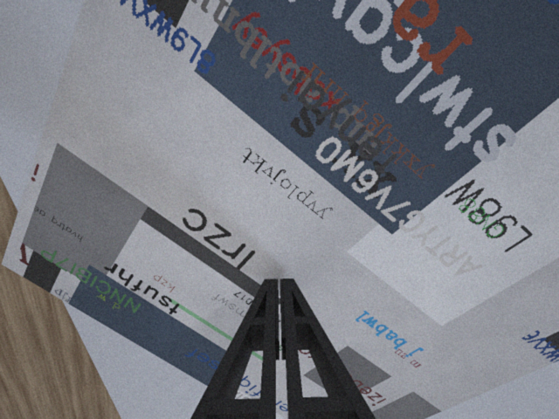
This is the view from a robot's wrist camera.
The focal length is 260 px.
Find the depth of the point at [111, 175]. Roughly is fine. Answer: Somewhere near 0.10 m.
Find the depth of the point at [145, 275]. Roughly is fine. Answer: Somewhere near 0.12 m.
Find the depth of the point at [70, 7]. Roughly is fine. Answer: Somewhere near 0.08 m.
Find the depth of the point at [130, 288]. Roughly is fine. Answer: Somewhere near 0.12 m.
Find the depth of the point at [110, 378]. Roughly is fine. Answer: Somewhere near 0.16 m.
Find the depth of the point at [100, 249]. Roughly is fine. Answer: Somewhere near 0.11 m.
